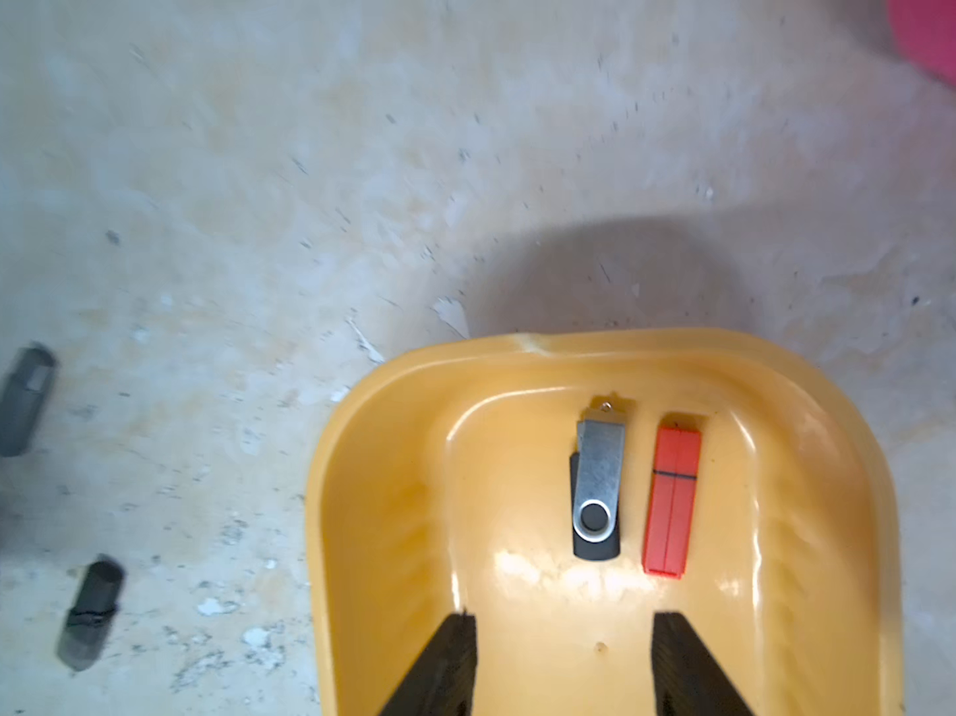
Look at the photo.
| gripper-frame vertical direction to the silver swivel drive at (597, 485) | Down. |
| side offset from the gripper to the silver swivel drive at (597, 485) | Right 19 mm. |
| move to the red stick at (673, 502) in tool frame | Right 48 mm / down 25 mm / forward 71 mm. |
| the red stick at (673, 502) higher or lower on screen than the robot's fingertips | Higher. |
